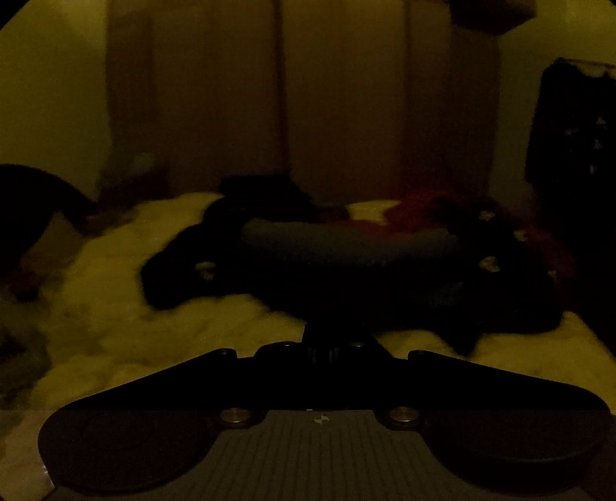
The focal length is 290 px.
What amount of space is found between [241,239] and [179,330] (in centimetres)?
22.8

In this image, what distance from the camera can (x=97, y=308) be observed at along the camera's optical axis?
0.52 meters

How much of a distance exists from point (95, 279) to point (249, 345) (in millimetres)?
447

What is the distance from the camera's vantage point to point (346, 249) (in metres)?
0.53

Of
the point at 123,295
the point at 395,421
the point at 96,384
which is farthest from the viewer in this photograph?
the point at 123,295

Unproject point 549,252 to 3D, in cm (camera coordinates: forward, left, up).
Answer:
(61.2, -65.5, 2.0)

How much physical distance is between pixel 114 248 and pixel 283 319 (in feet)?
1.68

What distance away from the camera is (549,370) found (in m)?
0.38

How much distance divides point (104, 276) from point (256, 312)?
41.3 centimetres

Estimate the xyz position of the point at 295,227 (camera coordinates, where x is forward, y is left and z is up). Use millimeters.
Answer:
(565, 43, 64)

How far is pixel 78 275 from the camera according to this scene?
558 millimetres

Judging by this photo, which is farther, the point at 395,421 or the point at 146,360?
the point at 146,360

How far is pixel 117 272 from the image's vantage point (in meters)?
0.59

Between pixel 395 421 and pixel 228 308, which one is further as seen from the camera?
pixel 228 308

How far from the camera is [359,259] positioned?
52.6cm

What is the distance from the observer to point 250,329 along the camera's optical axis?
1.718 ft

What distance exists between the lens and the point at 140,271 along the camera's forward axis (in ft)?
1.94

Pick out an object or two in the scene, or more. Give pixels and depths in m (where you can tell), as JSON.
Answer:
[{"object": "greyish roll-shaped garment", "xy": [347, 239], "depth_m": 0.537}, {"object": "reddish garment", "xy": [420, 210]}, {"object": "pale bedsheet", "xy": [115, 308], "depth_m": 0.531}]
